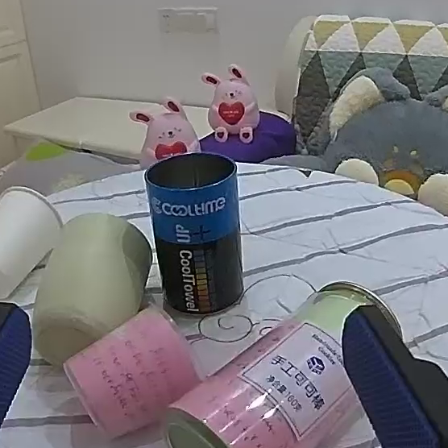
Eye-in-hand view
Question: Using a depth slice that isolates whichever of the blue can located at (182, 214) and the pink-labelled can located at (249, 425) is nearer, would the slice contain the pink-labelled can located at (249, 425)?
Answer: Yes

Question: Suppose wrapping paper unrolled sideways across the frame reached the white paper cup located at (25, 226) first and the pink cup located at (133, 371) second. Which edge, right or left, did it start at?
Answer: Left

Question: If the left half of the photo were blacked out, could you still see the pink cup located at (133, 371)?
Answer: No

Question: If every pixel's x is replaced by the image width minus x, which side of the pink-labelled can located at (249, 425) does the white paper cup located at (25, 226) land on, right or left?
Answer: Right

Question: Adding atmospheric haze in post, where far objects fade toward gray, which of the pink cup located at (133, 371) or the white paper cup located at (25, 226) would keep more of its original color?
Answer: The pink cup

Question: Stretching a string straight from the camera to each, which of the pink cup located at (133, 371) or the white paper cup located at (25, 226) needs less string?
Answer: The pink cup

